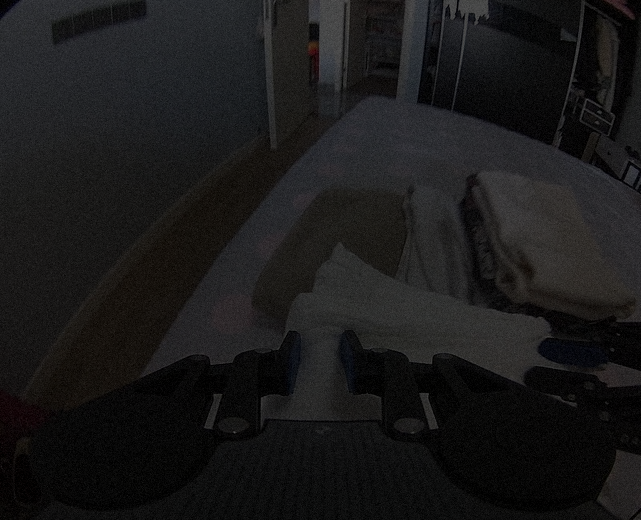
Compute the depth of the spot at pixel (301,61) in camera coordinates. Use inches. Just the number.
72.9
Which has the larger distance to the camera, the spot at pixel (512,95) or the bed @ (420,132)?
spot at pixel (512,95)
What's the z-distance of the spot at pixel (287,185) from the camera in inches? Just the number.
25.4
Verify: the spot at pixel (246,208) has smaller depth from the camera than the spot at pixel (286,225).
Nope
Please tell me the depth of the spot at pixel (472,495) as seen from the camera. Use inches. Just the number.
1.4
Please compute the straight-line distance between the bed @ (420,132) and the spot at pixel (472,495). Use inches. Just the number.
42.6
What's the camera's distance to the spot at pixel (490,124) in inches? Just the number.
44.7
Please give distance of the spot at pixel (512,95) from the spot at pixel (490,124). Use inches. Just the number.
40.5
